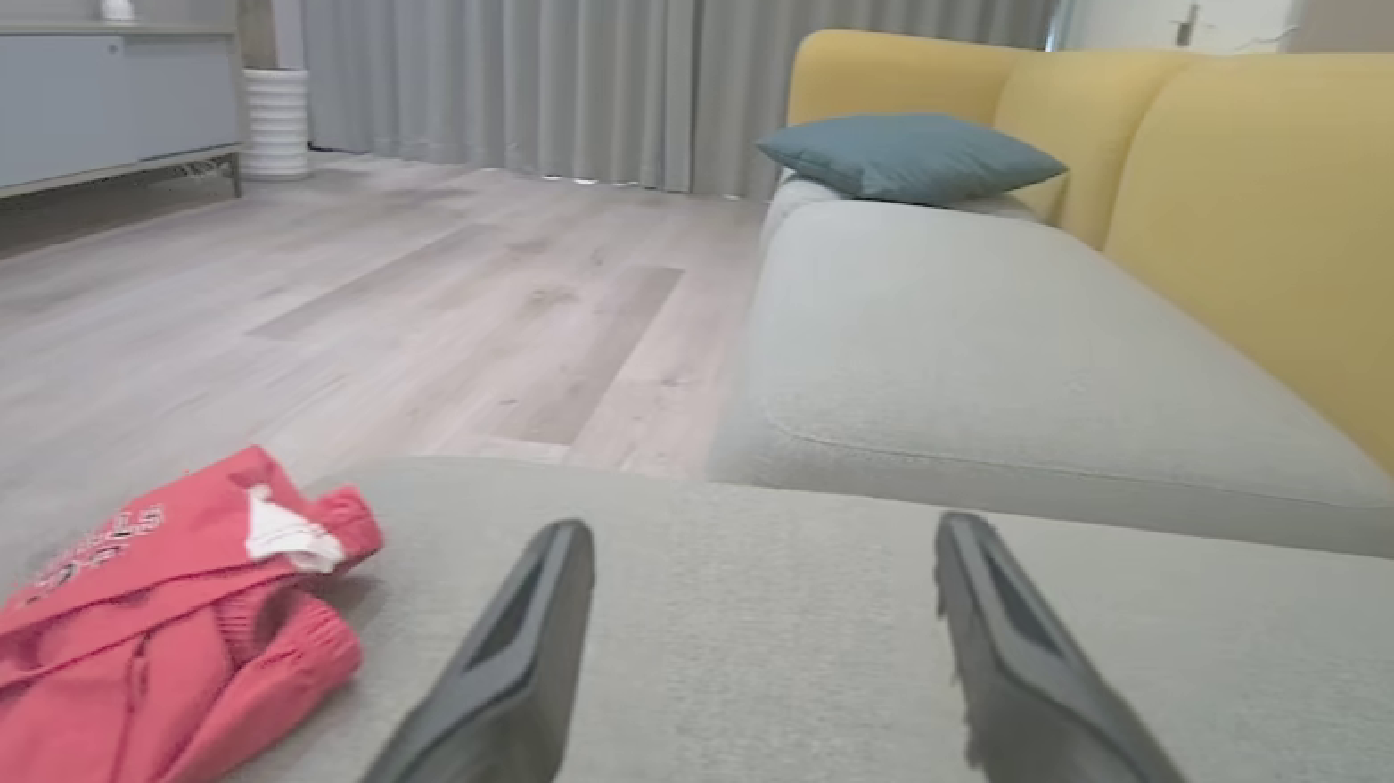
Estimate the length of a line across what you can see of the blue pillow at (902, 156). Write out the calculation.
True size ≈ 64.8 cm
Edges: (760, 143), (1065, 172)
Size in the image = √((1065 - 760)² + (172 - 143)²) = 306 px
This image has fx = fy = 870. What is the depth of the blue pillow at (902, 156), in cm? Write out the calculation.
Distance from the camera = focal length × true size / size in the image = 870 × 64.8 / 306 = 184.2 cm
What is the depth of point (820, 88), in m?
2.765
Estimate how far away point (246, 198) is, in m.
2.740
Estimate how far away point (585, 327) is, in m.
1.889
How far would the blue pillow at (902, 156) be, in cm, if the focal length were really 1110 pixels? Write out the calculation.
Distance from the camera = focal length × true size / size in the image = 1110 × 64.8 / 306 = 235.1 cm
